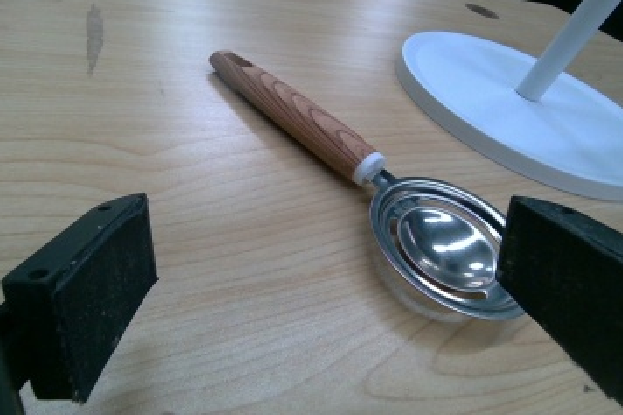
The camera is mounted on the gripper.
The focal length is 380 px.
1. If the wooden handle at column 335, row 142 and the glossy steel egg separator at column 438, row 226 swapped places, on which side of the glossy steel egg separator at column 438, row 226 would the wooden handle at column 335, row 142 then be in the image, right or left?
Right
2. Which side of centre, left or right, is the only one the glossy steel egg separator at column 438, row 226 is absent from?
Left
